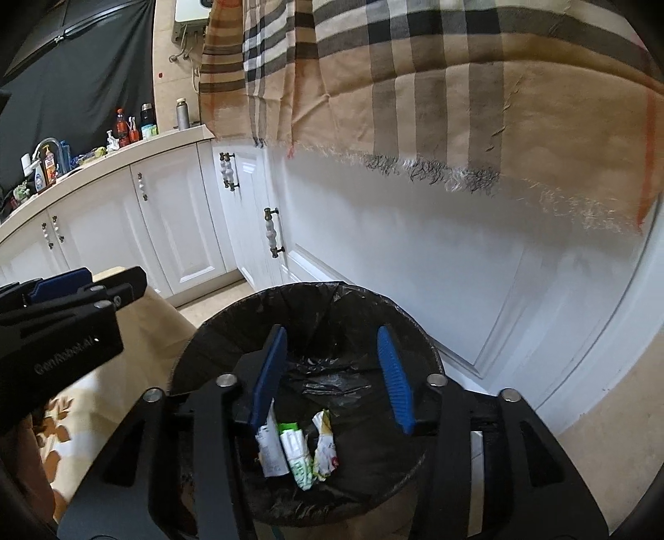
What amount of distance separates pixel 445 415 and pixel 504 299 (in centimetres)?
18.2

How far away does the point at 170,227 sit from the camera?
0.920m

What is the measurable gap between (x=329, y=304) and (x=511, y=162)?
0.859 ft

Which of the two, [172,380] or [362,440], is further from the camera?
[362,440]

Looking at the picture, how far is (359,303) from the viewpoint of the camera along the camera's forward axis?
308mm

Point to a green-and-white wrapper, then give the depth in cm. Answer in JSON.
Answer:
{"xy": [297, 461], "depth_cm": 22.5}

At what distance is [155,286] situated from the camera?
3.186 feet

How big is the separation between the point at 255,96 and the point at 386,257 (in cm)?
30.0

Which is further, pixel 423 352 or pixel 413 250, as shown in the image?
pixel 413 250

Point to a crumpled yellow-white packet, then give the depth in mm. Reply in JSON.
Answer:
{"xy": [326, 447], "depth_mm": 243}

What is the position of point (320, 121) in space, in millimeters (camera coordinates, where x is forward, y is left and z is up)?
(217, 12, 141)

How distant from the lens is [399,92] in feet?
0.487

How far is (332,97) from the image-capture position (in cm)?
20.0

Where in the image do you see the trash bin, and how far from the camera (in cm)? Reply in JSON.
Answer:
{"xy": [415, 328], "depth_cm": 25.4}

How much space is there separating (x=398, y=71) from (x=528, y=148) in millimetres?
103

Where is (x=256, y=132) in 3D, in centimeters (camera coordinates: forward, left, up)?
(34.2, 11.9, 20.7)

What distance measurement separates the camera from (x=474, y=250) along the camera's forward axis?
20.5 centimetres

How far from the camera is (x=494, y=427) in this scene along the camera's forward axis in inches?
2.23

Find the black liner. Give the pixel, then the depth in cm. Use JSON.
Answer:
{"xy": [328, 374], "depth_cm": 33.3}

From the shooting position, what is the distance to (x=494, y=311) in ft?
0.676

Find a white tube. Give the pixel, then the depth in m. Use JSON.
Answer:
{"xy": [272, 451], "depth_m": 0.228}

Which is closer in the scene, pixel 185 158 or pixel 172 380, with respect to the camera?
pixel 172 380
